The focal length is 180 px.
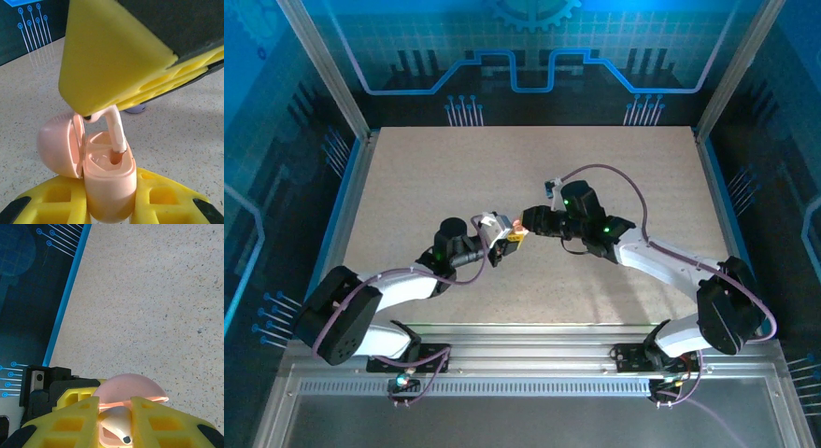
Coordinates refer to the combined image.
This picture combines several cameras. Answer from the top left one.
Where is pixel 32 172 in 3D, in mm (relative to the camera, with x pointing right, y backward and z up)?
(-114, -259, -88)

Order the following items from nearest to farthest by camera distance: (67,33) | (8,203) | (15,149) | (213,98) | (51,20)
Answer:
1. (67,33)
2. (8,203)
3. (15,149)
4. (213,98)
5. (51,20)

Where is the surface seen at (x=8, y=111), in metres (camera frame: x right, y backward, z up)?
(-0.213, -0.367, 0.001)

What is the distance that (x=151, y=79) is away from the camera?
0.050 m

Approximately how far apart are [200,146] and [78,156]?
0.887 feet

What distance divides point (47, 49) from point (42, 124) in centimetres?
39.0

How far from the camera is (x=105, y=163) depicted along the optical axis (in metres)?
0.071

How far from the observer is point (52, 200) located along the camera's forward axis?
0.067 m

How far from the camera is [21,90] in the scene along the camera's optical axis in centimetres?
42.9

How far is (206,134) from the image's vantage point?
1.010 ft

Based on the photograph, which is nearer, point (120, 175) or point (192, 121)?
point (120, 175)

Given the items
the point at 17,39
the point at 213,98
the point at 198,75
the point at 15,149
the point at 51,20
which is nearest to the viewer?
the point at 198,75

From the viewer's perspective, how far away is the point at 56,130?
2.48 inches

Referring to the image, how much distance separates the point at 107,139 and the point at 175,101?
0.328 m

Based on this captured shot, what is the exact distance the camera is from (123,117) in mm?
346

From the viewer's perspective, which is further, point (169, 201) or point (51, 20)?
point (51, 20)

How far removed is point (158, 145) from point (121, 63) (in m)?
0.265

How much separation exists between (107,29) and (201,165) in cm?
27.1

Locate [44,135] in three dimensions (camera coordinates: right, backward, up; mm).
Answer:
(-24, -63, -8)

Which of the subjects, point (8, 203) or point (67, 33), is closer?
point (67, 33)

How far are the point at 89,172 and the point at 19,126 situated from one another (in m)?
0.318

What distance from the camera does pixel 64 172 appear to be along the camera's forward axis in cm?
6.1

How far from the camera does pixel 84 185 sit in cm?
6.8
